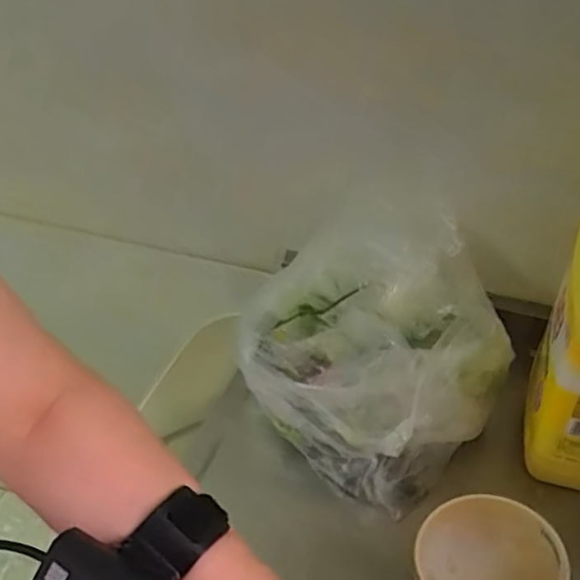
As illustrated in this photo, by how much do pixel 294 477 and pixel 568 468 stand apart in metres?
0.257

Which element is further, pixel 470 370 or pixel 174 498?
pixel 470 370

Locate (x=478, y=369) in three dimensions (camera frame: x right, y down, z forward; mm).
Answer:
(161, 69, 515)

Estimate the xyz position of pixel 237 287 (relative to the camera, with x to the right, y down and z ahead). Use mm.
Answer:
(-63, 4, 816)

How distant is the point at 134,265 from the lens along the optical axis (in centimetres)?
85.9

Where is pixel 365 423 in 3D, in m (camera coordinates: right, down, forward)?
(0.063, 0.110, 0.494)

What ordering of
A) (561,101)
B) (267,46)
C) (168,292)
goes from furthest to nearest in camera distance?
(168,292) > (267,46) > (561,101)

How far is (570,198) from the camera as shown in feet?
1.933

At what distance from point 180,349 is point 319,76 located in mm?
413

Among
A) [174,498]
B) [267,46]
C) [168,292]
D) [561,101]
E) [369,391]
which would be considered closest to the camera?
[174,498]

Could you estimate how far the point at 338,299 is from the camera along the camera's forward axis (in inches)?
23.60

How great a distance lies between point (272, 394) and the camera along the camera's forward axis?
533mm

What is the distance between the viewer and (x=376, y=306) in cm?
58.0

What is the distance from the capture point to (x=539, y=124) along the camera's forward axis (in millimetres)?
592

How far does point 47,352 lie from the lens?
0.348 m

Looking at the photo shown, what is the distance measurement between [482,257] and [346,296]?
0.625ft

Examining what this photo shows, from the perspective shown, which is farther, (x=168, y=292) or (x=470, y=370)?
(x=168, y=292)

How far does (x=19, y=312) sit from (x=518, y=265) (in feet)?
1.660

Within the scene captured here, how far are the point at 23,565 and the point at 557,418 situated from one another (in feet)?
4.064

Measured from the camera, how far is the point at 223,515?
0.343 metres

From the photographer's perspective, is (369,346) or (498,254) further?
(498,254)

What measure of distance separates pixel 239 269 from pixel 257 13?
0.912 feet

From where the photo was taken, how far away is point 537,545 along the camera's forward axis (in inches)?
17.46
